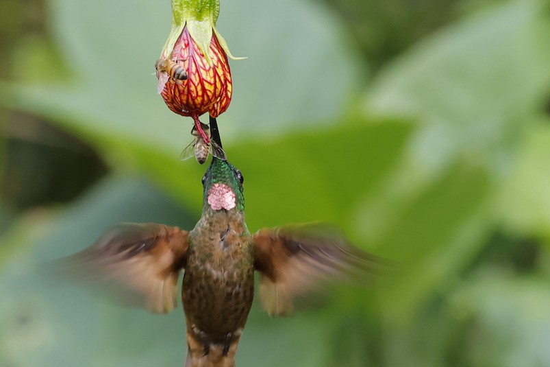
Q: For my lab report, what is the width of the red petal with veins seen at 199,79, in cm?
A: ~2.8 centimetres
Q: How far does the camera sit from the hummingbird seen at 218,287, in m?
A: ~0.530 metres
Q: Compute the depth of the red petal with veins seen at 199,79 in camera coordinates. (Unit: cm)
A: ~47.1 centimetres
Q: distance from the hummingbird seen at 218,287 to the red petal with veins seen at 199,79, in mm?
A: ~90 millimetres
